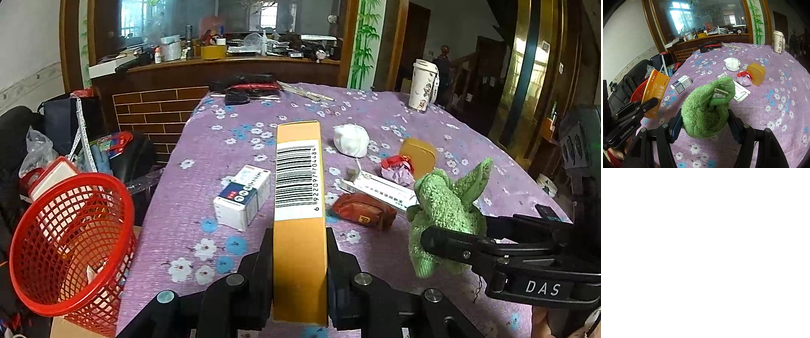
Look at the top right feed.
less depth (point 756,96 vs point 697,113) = Point 697,113.
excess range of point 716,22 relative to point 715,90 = 639 mm.
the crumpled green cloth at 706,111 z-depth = 93 mm.
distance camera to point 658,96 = 152 mm.
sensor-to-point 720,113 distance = 92 mm.
